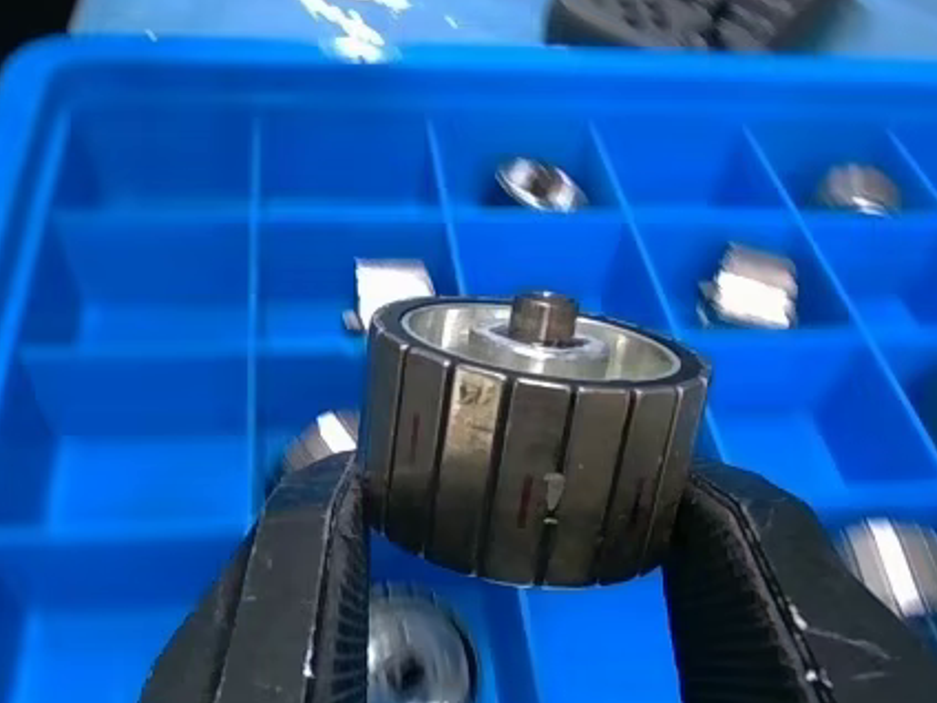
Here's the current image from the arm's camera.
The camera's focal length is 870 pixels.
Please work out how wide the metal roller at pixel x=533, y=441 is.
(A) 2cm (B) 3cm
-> (B) 3cm
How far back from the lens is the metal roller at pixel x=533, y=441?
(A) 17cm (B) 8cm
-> (B) 8cm
